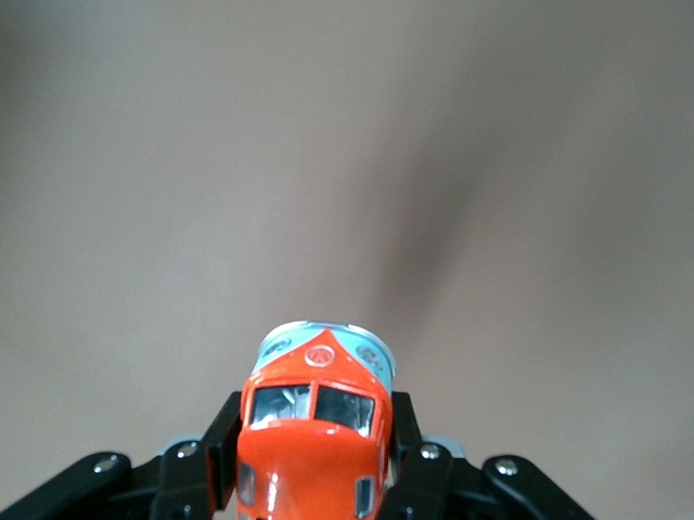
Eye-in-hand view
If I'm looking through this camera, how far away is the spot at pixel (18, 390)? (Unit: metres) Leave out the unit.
0.403

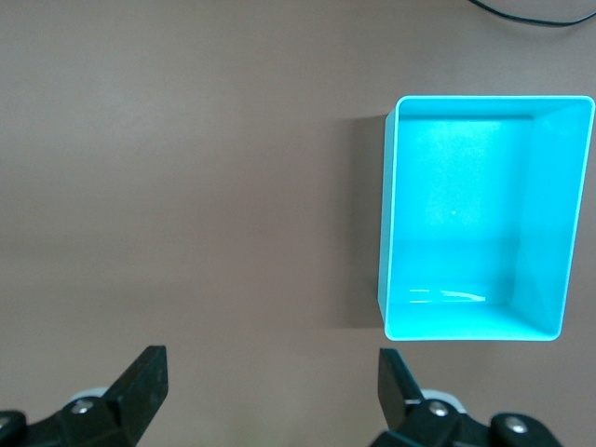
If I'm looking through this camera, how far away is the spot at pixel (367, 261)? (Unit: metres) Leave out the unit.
0.575

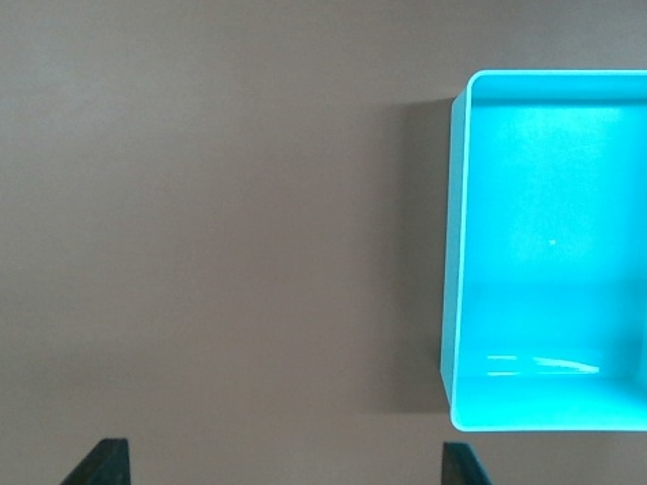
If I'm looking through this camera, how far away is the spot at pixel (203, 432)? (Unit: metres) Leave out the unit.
0.598

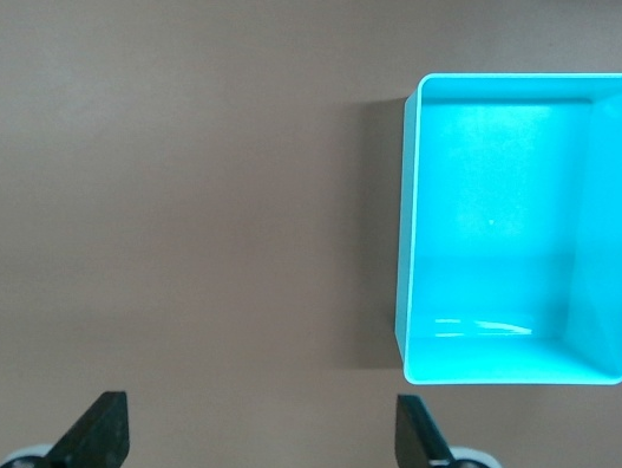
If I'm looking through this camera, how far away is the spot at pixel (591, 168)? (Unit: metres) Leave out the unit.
0.545

